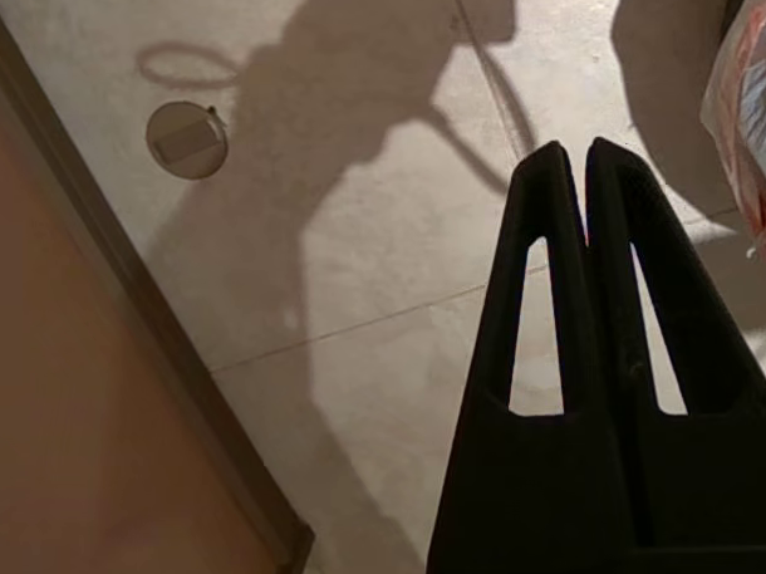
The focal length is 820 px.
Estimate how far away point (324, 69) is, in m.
0.58
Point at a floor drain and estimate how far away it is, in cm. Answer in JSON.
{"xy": [183, 123], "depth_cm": 59.9}
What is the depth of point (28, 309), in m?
0.52
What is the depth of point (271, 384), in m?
0.68
